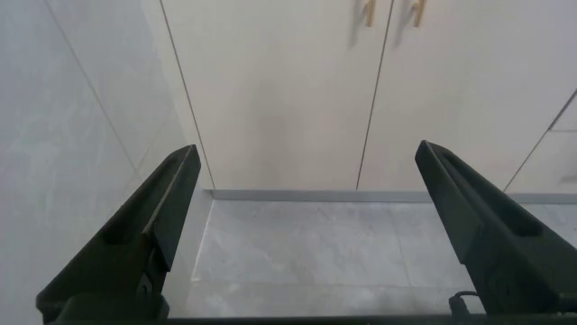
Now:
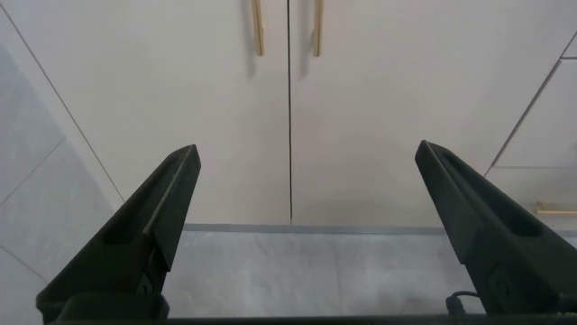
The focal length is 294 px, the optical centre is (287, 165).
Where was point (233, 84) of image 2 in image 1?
[335, 53]
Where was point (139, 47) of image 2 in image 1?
[263, 20]
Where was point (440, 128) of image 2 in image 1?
[505, 94]
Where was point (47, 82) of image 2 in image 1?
[172, 52]
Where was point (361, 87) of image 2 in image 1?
[444, 56]
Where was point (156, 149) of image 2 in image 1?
[252, 115]
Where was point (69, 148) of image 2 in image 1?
[175, 115]
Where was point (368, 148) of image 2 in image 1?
[440, 113]
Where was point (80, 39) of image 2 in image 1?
[214, 13]
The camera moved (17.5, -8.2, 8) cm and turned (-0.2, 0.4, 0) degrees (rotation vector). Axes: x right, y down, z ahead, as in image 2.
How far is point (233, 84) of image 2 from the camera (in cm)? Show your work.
Match in image 1: (335, 53)
Lens distortion: small
Corrected for the turn = (335, 53) rotated by (0.2, -0.4, 0) degrees = (333, 52)
Parallax in x = 333 - 233 = 100 px
Pixels from centre = 333 - 287 = 46 px
Depth = (focal length * move right - pixels from centre * move ahead) / parallax = (294 * 17.5 - 46 * 8) / 100 = (5145 - 368) / 100 = 4777 / 100 = 47.8 cm
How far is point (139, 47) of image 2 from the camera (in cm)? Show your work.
Match in image 1: (263, 20)
Lens distortion: small
Corrected for the turn = (263, 20) rotated by (0.2, -0.4, 0) degrees = (261, 19)
Parallax in x = 261 - 139 = 122 px
Pixels from centre = 261 - 287 = -26 px
Depth = (focal length * move right - pixels from centre * move ahead) / parallax = (294 * 17.5 - (-26) * 8) / 122 = (5145 - (-208)) / 122 = 5353 / 122 = 43.9 cm
